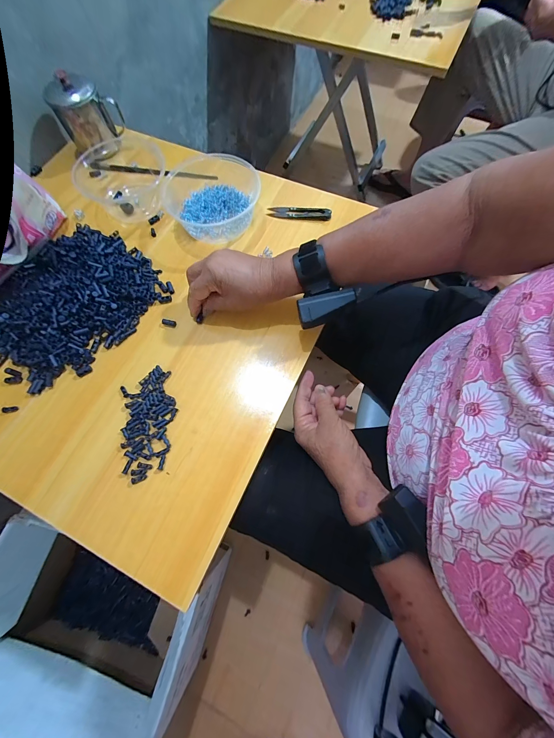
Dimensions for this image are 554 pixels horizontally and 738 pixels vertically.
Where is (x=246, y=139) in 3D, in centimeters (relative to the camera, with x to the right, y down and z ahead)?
(-10.9, -82.1, 98.4)

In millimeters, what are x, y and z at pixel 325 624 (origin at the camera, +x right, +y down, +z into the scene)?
(115, 600, 647)

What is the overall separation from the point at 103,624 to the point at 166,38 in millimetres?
1393

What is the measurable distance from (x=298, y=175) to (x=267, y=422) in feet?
3.77

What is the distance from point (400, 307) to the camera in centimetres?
41.7

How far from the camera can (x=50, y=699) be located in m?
0.48

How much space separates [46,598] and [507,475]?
1.04 metres

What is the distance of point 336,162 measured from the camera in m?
1.14

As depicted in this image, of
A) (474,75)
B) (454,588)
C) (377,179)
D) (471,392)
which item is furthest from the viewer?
(377,179)

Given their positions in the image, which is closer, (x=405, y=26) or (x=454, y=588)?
(x=454, y=588)

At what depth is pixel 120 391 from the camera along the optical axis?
357mm

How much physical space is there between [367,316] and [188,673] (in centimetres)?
73.1

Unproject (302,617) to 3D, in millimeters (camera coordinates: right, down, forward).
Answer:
(62, 599, 665)

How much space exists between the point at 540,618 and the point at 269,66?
1.38 m

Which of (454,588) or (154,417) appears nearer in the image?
(454,588)

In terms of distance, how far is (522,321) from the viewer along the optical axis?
0.20m

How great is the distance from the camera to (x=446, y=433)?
24.0 cm

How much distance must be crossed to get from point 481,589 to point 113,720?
0.70 metres

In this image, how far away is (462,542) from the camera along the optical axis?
18.6cm

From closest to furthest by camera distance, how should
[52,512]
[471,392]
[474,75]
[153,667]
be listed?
[471,392] → [52,512] → [153,667] → [474,75]

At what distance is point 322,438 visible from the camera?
315 mm

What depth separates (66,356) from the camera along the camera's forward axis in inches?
14.41

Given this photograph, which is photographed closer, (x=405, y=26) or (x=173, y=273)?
(x=173, y=273)
